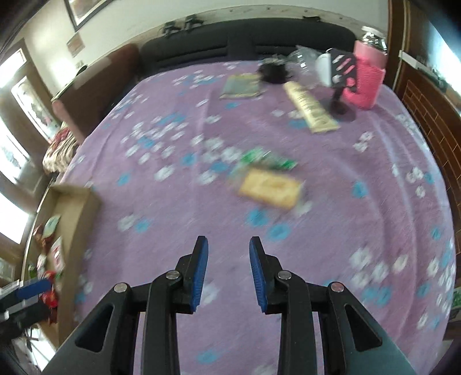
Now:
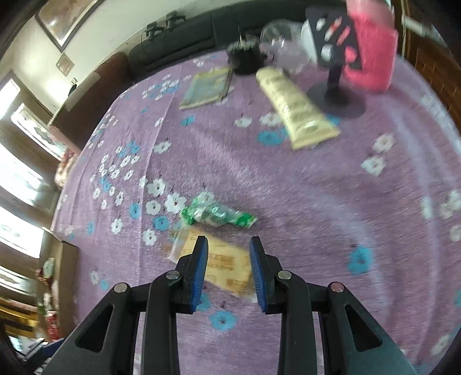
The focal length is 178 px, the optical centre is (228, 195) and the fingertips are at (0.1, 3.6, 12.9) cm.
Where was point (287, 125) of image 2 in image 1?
[308, 118]
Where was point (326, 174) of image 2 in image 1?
[333, 146]
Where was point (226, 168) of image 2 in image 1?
[271, 136]
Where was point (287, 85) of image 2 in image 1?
[308, 94]
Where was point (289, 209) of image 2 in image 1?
[314, 161]
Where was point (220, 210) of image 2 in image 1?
[273, 157]
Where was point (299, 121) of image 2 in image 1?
[316, 117]
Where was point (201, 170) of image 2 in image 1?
[253, 135]
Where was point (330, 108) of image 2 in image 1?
[333, 114]
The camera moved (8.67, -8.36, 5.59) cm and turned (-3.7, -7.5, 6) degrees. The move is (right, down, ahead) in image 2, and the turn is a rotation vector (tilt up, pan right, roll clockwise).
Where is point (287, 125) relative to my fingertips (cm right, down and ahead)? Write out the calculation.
Same point in image 1: (308, 118)
Lens distortion: too large to triangulate
Depth by eye ≈ 16.8 cm
Right of the camera ≈ 6.2 cm
Down from the camera ≈ -7.2 cm
From the fingertips = (right, down, depth) − fingertips = (6.2, -7.2, 16.8) − (0.1, 3.6, 12.9) = (6.1, -10.8, 3.9) cm
Between the fingers? no
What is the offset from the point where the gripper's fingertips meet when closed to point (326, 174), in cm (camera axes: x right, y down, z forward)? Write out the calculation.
Same point in image 1: (333, 146)
Lens distortion: too large to triangulate
Depth by eye ≈ 13.9 cm
Right of the camera ≈ 8.7 cm
Down from the camera ≈ -1.8 cm
From the fingertips = (right, down, depth) − fingertips = (8.7, -1.8, 13.9) − (0.1, 3.6, 12.9) = (8.6, -5.4, 1.0) cm
Between the fingers? no
